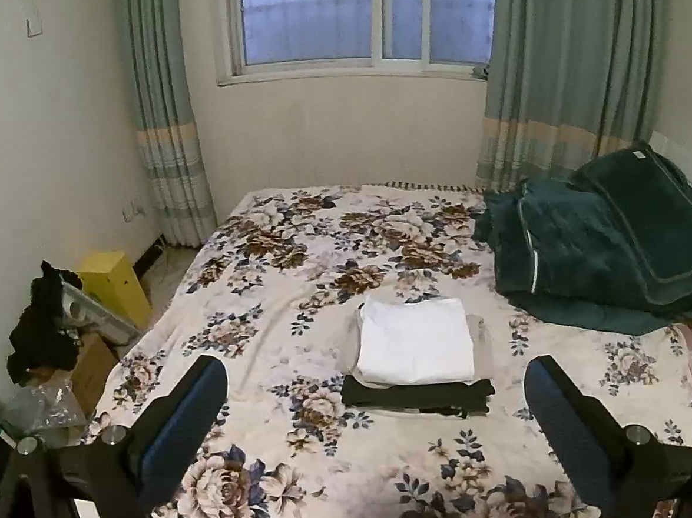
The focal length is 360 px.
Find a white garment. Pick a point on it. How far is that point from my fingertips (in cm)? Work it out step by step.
Where the fingertips would meet: at (375, 342), depth ≈ 13.1 cm
White garment: at (421, 341), depth ≈ 69.1 cm
Forward = object depth − fingertip depth = 69.1 − 13.1 = 56.0 cm
Right of the fingertips ≈ 9.1 cm
Down from the fingertips ≈ 14.9 cm
Straight-line distance = √(forward² + right² + down²) = √(56.0² + 9.1² + 14.9²) = 58.7 cm
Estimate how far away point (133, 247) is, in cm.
178.7
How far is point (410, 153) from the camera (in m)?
1.74
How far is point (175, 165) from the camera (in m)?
1.72
